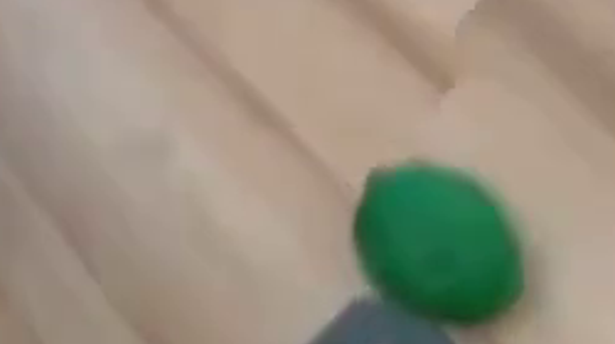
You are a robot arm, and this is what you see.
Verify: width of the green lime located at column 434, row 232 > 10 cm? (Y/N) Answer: N
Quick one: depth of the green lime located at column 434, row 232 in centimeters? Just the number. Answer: 35.3
